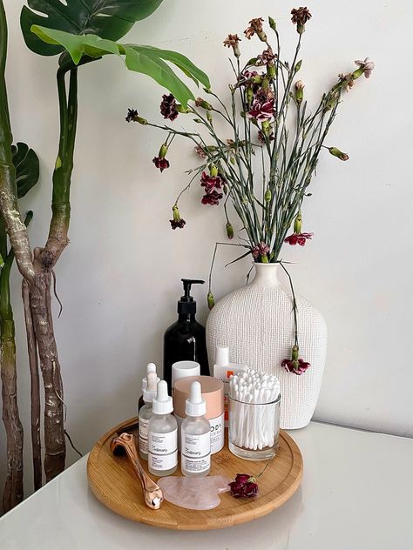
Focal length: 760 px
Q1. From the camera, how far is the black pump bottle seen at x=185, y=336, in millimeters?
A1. 994 millimeters

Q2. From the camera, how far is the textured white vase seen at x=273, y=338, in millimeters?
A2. 949 millimeters

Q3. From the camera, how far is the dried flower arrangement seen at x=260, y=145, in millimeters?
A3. 983 millimeters

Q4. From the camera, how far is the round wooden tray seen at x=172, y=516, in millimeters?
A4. 764 millimeters

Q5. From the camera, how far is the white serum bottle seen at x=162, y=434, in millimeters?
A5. 817 millimeters

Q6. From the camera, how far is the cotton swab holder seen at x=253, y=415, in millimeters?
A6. 846 millimeters

